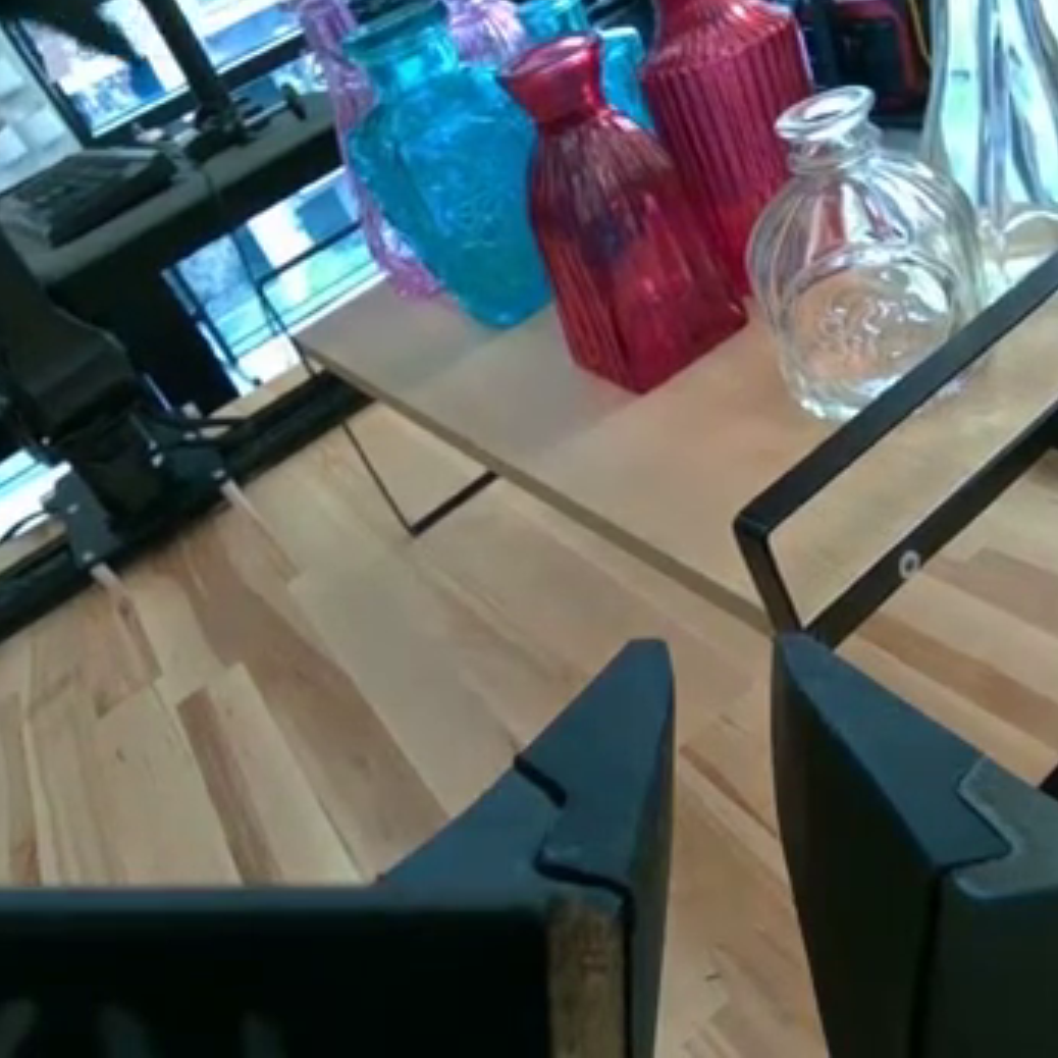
Q: The red vase at pixel (x=649, y=304) is fixed in place; which horizontal direction should the teal vase at pixel (x=438, y=145) be shifted to reach it?
A: right
Q: quick one: in the image, would the teal vase at pixel (x=438, y=145) go down or up to get to the red vase at pixel (x=649, y=304)?
A: down
Q: Is the red vase at pixel (x=649, y=304) narrow enough to fit in the gripper, which opens to 2 cm?
A: no
